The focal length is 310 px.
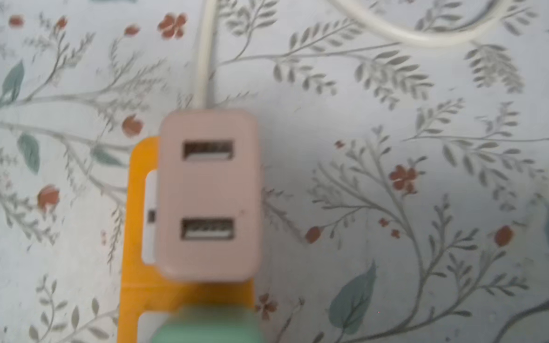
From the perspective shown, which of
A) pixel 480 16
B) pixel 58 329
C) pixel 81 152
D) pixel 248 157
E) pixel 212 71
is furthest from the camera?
pixel 480 16

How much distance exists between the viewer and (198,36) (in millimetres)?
173

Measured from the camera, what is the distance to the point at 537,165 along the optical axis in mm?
177

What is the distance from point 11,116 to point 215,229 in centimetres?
15.0

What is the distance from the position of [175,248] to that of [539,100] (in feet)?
0.651

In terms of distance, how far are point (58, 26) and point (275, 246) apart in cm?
16.8

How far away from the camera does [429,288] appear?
5.98 inches

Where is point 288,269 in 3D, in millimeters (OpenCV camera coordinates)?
(5, 42, 145)

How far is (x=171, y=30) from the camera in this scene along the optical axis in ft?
0.565

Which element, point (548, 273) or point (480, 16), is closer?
point (548, 273)

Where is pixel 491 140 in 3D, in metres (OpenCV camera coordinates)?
(0.102, -0.013, 0.178)

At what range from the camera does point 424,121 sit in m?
0.176

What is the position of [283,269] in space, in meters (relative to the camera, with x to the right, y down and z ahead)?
(0.002, 0.042, 0.144)

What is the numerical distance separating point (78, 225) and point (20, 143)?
54 millimetres

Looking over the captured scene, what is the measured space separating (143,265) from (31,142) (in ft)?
0.321

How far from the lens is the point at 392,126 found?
0.173 meters

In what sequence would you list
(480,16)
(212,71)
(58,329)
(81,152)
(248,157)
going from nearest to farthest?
1. (248,157)
2. (58,329)
3. (81,152)
4. (212,71)
5. (480,16)

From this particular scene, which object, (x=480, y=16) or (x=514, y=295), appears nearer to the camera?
(x=514, y=295)

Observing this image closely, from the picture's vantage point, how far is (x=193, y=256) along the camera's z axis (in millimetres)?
68

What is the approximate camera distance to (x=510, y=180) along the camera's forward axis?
0.173 metres

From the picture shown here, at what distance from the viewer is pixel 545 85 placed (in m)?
0.191

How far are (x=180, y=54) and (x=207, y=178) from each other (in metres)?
0.119

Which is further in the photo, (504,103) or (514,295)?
(504,103)
